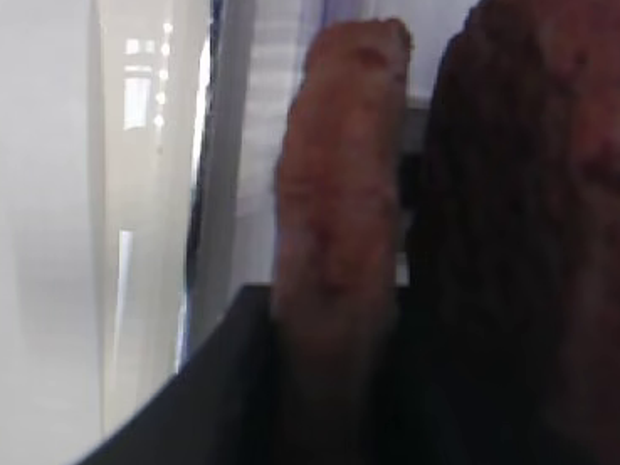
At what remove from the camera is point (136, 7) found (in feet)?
0.56

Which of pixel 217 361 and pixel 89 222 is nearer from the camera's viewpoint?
pixel 217 361

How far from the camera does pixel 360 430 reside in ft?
0.34

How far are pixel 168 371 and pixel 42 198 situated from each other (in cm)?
4.8

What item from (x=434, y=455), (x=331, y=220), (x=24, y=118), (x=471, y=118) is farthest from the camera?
(x=24, y=118)

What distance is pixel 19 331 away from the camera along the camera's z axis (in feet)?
0.60

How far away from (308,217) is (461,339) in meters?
0.06

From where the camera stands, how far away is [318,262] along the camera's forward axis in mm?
98

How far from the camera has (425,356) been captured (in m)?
0.10

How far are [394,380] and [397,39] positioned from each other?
0.05 m

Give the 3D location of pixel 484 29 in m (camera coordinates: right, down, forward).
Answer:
(0.029, -0.034, 0.135)

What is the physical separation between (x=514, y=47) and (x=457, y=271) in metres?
0.04

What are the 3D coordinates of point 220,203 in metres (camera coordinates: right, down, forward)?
(-0.020, -0.006, 0.183)

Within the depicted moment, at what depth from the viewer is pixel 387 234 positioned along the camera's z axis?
0.10 m

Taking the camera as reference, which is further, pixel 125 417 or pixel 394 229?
pixel 125 417

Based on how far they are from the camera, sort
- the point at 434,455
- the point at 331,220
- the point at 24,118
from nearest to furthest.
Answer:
1. the point at 434,455
2. the point at 331,220
3. the point at 24,118

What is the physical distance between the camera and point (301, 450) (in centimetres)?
10.4

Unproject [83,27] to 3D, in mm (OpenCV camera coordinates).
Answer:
(-47, -43, 169)

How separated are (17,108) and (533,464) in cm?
13.5

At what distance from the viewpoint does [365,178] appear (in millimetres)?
100

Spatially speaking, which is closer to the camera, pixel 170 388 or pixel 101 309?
pixel 170 388

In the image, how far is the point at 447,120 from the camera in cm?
15.8

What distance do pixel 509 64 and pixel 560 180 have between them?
29mm
